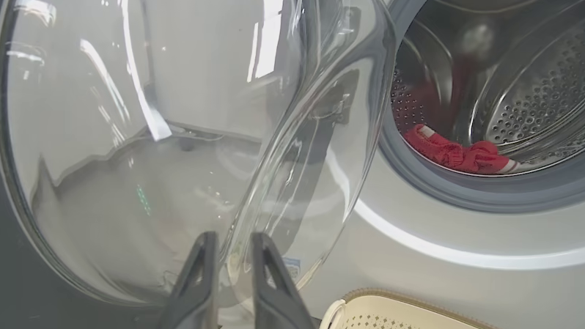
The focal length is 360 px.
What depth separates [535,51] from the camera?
25.12 inches

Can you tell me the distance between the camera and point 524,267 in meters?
0.468

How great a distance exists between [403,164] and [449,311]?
0.216 metres

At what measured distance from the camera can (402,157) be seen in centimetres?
46.0

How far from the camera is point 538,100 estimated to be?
0.649m

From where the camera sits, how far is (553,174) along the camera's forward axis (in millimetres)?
458

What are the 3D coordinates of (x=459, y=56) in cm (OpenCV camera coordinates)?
(29.7, -19.5, 70.7)

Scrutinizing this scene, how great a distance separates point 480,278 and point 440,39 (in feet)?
1.410

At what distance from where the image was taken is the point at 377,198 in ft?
1.613

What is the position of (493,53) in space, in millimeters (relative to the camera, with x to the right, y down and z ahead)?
(340, -188, 675)

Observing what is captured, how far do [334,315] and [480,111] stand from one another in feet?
1.563

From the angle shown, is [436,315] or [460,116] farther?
[460,116]

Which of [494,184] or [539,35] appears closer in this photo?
[494,184]

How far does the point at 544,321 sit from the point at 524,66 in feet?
1.315

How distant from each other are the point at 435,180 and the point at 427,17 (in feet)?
1.190

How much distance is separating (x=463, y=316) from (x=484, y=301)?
0.108 ft

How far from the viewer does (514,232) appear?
46.9cm

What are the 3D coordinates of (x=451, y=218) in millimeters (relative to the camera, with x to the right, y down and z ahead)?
(196, 69, 481)

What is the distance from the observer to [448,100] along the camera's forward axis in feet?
2.451

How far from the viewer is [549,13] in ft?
1.975
